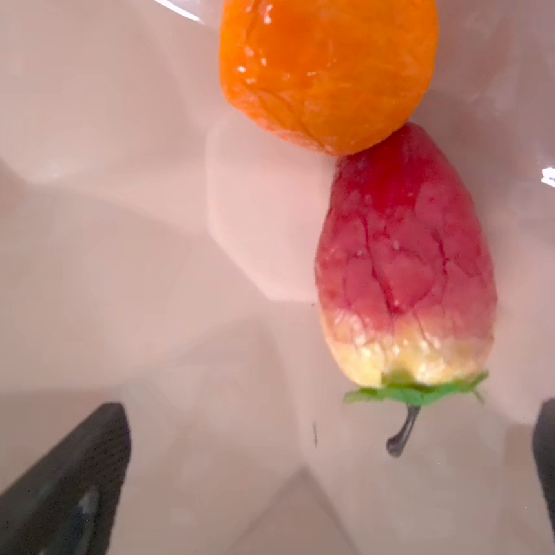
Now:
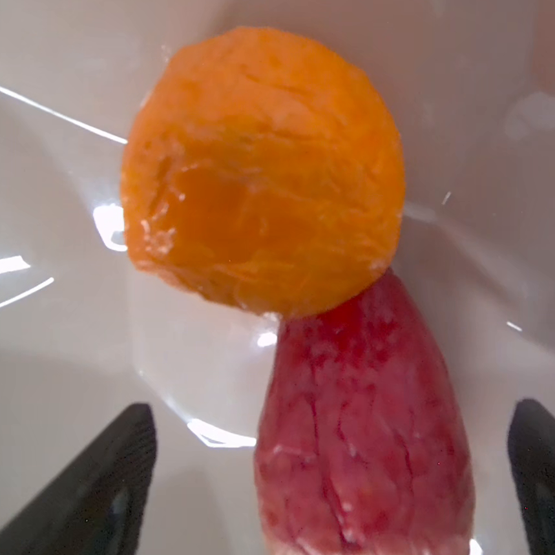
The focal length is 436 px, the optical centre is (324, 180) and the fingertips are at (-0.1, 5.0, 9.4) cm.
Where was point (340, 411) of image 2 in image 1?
[386, 219]
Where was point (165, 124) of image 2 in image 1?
out of view
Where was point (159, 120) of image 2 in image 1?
out of view
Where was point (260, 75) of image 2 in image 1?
out of view
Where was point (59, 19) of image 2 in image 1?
out of view
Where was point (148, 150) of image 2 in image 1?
out of view
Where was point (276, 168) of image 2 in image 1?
out of view
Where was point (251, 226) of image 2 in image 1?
[321, 51]
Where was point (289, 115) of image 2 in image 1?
out of view
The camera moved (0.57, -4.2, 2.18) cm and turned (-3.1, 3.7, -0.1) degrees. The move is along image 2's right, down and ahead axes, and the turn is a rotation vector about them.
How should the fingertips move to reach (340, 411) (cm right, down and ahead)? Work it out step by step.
In image 1: (386, 219)
Lens distortion: small
Corrected for the turn = (386, 219) rotated by (3.1, -3.7, 0.1) degrees = (357, 195)
Parallax in y = 195 − 411 = -216 px
Pixels from centre = 195 − 180 = 15 px
Depth = (focal length × move down − pixels from centre × move ahead) ÷ parallax = (436 × (-4.2) − 15 × 2.18) ÷ (-216) = (-1831.2 − 32.7) ÷ (-216) = -1863.9 ÷ (-216) = 8.6 cm
Right of the camera ≈ 0.3 cm
Down from the camera ≈ 4.3 cm
Offset = (right, down, depth) − fingertips = (0.3, 4.3, 8.6) − (-0.1, 5.0, 9.4) = (0.4, -0.7, -0.8) cm
Between the fingers? maybe
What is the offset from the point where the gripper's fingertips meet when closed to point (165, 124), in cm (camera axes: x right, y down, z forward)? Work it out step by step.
In image 1: out of view, so can't triangulate
Estimated depth ≈ 7.7 cm
Right of the camera = (x − centre x) × depth ÷ focal length = (165 − 324) × 7.7 ÷ 436 = -2.8 cm
Down from the camera = (y − centre y) × depth ÷ focal length = (124 − 180) × 7.7 ÷ 436 = -1.0 cm
Offset = (right, down, depth) − fingertips = (-2.8, -1.0, 7.7) − (-0.1, 5.0, 9.4) = (-2.7, -6.0, -1.7) cm
Between the fingers? no
